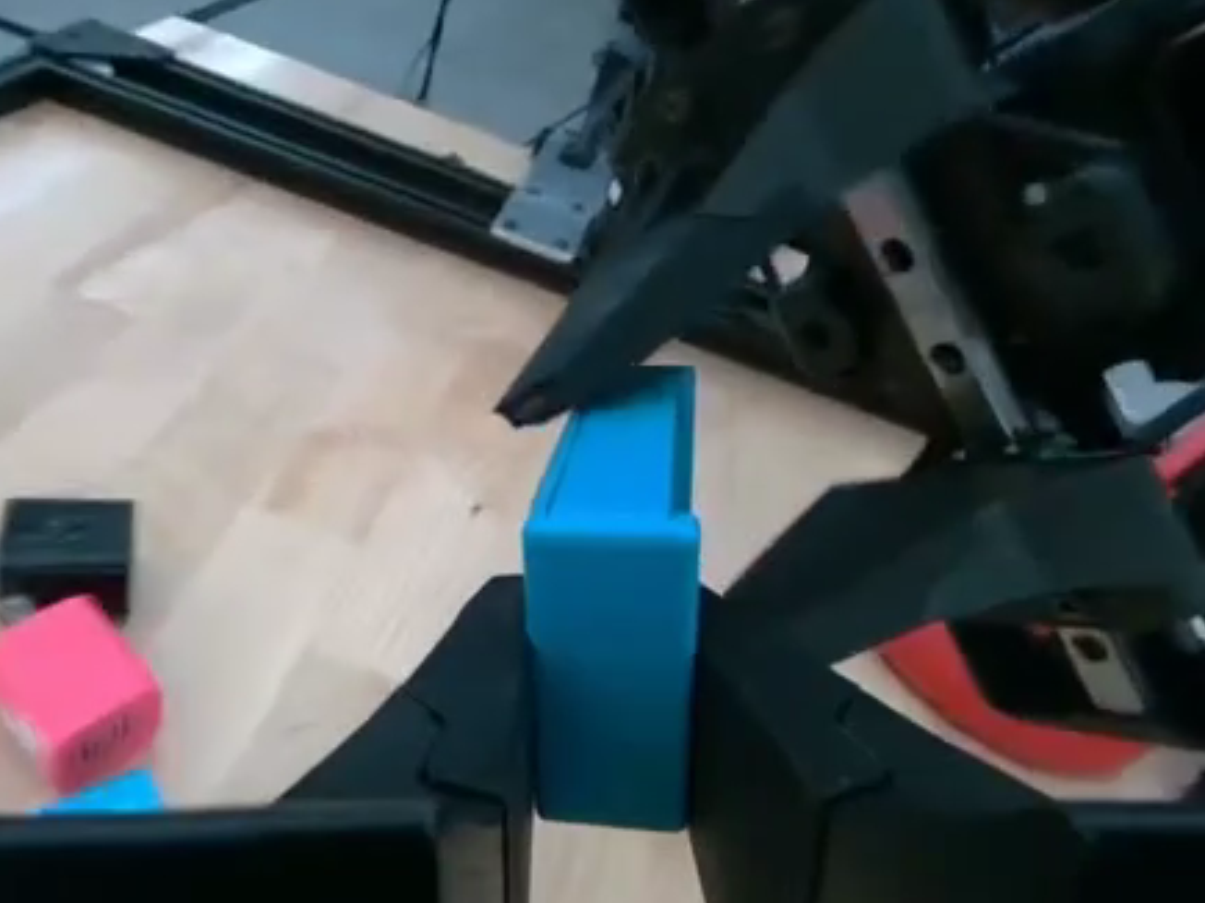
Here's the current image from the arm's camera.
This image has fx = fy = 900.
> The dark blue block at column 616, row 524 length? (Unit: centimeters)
4.7
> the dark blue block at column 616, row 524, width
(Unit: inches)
0.6
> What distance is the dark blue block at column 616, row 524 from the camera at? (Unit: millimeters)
81
